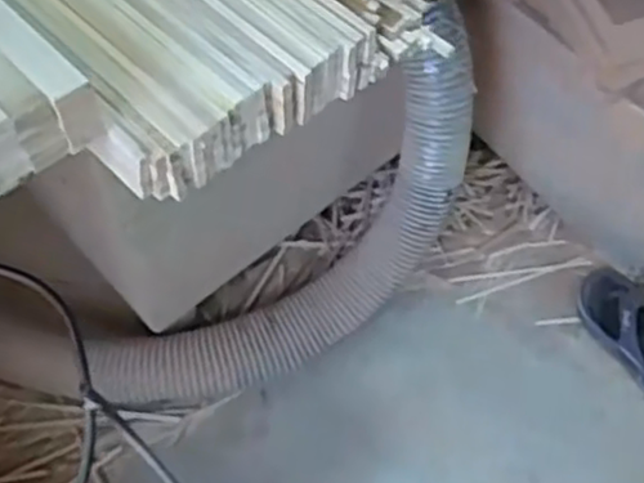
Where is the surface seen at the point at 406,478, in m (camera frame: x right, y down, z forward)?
(0.145, 0.401, 1.481)

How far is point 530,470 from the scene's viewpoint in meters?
1.481

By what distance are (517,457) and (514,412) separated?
78 mm

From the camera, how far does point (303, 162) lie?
173.7 cm

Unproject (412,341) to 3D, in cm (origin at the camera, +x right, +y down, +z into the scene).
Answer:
(17.0, 18.6, 160.1)

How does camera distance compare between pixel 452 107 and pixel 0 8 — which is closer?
pixel 0 8

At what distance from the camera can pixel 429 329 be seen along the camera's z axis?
1.614 m

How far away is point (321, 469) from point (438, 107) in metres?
0.642

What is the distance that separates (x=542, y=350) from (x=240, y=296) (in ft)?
1.919

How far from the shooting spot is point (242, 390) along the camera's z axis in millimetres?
1541

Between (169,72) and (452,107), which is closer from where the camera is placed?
(169,72)

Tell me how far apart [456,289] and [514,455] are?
332 millimetres

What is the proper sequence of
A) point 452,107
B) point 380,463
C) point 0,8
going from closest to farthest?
point 0,8, point 452,107, point 380,463

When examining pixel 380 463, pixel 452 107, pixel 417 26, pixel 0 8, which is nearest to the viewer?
pixel 0 8

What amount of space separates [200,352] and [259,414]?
150mm

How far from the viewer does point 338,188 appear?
5.897 feet

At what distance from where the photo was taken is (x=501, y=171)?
1761 millimetres

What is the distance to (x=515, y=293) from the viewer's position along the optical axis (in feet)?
5.406

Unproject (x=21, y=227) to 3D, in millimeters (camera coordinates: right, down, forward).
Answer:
(-558, -29, 1639)

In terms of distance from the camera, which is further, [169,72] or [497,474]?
[497,474]

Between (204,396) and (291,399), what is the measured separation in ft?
0.499

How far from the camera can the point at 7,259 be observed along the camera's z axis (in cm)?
162.0

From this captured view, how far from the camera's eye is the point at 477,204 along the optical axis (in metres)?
1.692
